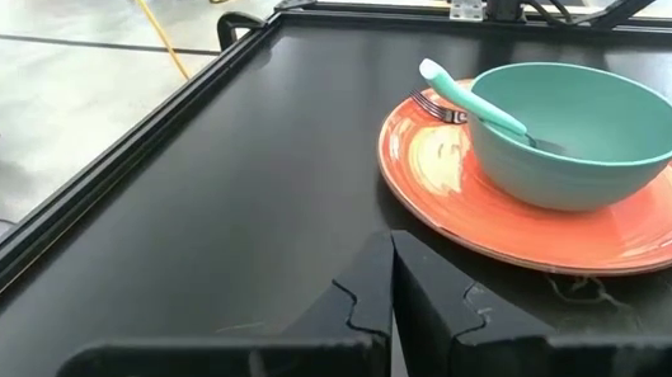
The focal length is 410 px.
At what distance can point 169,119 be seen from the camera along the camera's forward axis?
0.450 metres

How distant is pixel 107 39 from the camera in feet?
9.276

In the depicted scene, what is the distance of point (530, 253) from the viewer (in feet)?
0.861

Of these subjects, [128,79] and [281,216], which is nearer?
[281,216]

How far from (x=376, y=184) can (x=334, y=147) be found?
69 mm

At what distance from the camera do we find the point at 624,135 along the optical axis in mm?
313

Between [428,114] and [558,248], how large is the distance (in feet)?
0.610

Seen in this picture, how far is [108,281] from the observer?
0.297 metres

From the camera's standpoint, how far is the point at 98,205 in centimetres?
36.2

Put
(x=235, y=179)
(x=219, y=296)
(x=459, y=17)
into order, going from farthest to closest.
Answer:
(x=459, y=17) > (x=235, y=179) > (x=219, y=296)

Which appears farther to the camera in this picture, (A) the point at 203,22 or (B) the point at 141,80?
(A) the point at 203,22

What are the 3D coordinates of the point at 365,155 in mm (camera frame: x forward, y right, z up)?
(391, 28, 32)

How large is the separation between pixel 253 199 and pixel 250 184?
0.068 ft

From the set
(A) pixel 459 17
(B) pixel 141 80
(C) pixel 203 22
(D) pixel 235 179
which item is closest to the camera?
(D) pixel 235 179

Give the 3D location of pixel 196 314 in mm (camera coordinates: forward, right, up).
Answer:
(272, -90, -81)

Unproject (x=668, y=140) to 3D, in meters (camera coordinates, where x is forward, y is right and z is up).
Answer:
(0.277, 0.235, 0.034)

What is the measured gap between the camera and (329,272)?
29.0 centimetres

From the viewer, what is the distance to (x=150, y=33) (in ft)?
9.514

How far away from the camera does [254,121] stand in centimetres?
45.0

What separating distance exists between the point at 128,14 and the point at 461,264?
3687 millimetres

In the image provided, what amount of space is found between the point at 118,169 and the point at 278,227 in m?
0.174

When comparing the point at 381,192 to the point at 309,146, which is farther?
the point at 309,146
